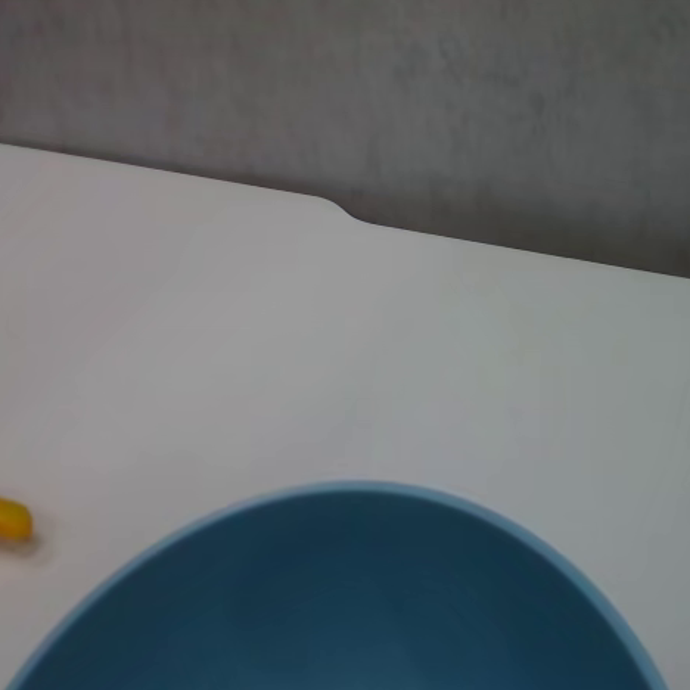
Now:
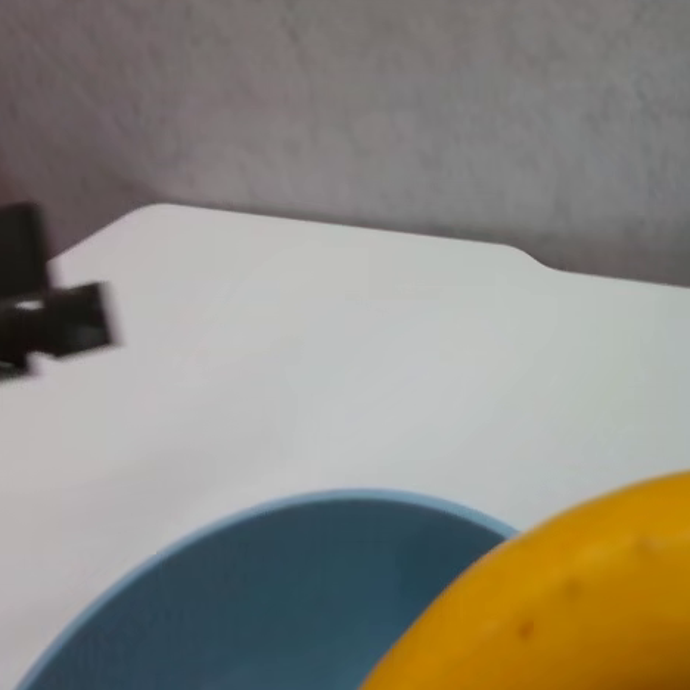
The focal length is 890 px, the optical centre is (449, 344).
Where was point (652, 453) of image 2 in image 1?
[425, 384]
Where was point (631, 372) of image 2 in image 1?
[419, 314]
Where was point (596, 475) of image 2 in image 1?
[370, 403]
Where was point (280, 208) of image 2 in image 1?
[95, 151]
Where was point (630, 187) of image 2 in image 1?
[435, 146]
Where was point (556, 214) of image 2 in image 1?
[368, 169]
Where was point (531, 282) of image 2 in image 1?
[338, 232]
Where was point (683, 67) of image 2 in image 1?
[480, 29]
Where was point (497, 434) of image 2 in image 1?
[283, 366]
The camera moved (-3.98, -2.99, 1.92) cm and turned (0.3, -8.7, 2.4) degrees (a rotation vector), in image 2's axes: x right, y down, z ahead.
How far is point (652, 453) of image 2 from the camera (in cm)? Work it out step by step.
Match in image 1: (425, 384)
Lens distortion: small
Without the rotation = (425, 384) rotated by (-0.3, 8.7, -2.4) degrees = (563, 387)
Shift in x = 563 - 652 = -89 px
Pixels from centre = 563 - 449 = 114 px
Depth = (focal length * move right - pixels from centre * move ahead) / shift = (890 * (-3.98) - 114 * 1.92) / (-89) = (-3542.2 - 218.88) / (-89) = -3761.08 / (-89) = 42.3 cm
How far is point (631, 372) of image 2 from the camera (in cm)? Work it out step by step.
Match in image 1: (419, 314)
Lens distortion: small
Without the rotation = (419, 314) rotated by (-0.3, 8.7, -2.4) degrees = (553, 317)
Shift in x = 553 - 631 = -78 px
Pixels from centre = 553 - 449 = 104 px
Depth = (focal length * move right - pixels from centre * move ahead) / shift = (890 * (-3.98) - 104 * 1.92) / (-78) = (-3542.2 - 199.68) / (-78) = -3741.88 / (-78) = 48.0 cm
